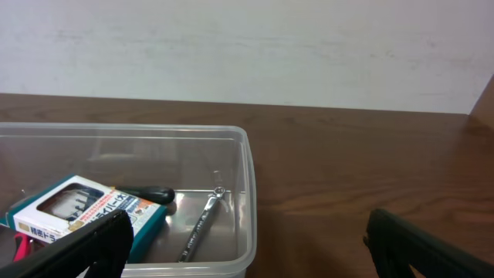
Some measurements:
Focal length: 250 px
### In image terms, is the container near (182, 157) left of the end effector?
yes

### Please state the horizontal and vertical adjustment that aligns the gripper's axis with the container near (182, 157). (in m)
0.080 to the left, 0.084 down

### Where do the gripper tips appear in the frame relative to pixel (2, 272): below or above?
above

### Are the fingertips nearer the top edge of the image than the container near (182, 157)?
no

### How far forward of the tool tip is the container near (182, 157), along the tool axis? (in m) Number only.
0.206

